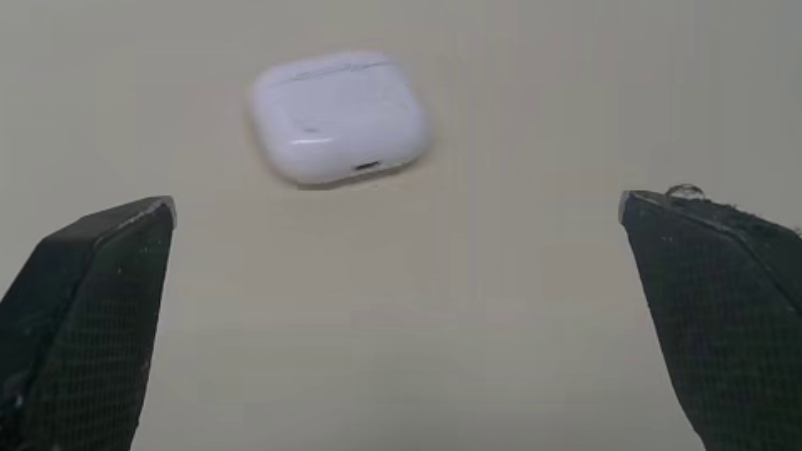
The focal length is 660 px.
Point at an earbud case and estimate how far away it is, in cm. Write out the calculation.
Position in the image: (338, 117)
Endpoints: (258, 136), (417, 98)
Span in pixels = √((417 − 258)² + (136 − 98)²) = 163 px
True span ≈ 5.3 cm
Depth = focal length × true span ÷ span in pixels = 660 × 5.3 ÷ 163 = 21.5 cm
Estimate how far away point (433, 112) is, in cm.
22.6
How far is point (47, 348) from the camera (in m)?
0.061
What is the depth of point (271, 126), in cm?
20.4
